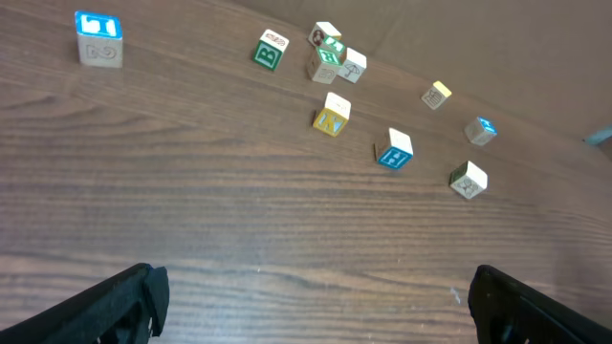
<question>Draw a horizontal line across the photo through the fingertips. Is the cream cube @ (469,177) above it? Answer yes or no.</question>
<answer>Yes.</answer>
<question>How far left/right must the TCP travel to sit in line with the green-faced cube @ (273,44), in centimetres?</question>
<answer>Maybe 3.9 cm left.</answer>
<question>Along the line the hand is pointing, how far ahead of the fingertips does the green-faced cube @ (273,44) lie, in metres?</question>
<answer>The green-faced cube @ (273,44): 0.311 m.</answer>
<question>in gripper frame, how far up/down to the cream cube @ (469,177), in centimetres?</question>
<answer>It's 9.8 cm down.</answer>
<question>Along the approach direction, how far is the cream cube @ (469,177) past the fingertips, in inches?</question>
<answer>10.5 in or so.</answer>
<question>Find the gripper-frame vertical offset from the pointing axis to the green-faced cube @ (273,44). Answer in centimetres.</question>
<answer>Move 4.9 cm up.</answer>
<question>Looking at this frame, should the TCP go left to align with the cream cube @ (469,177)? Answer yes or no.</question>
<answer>no</answer>
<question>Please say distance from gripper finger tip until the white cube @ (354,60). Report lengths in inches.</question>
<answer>Distance is 14.9 in.</answer>
